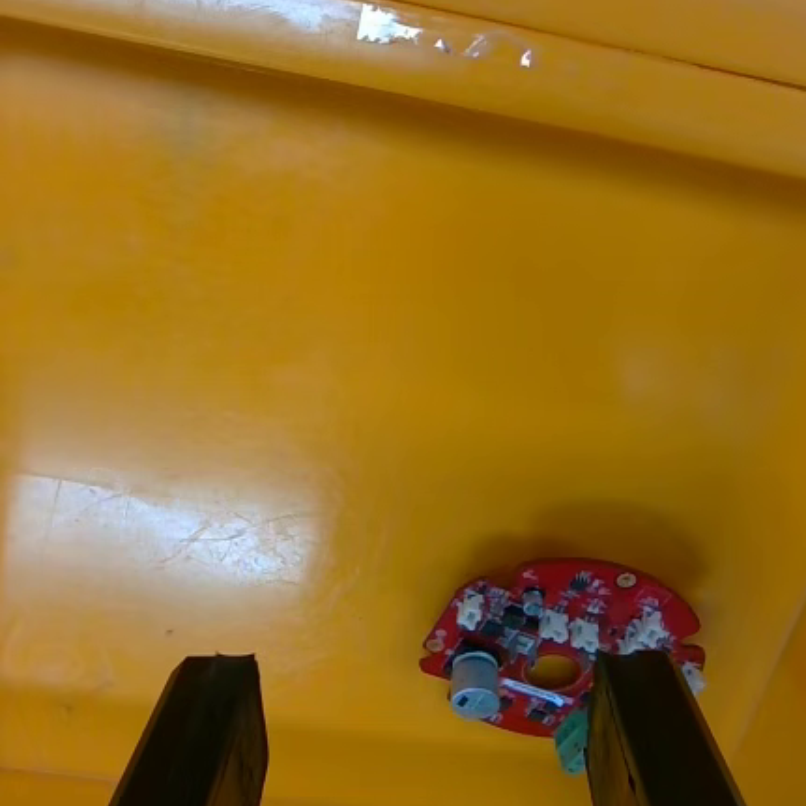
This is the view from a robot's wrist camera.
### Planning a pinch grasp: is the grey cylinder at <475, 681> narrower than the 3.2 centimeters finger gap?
yes

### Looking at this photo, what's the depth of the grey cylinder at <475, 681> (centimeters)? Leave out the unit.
23.7

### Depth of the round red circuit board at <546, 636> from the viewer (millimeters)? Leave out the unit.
237

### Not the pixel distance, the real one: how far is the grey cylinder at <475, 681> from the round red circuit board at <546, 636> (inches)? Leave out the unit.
1.1

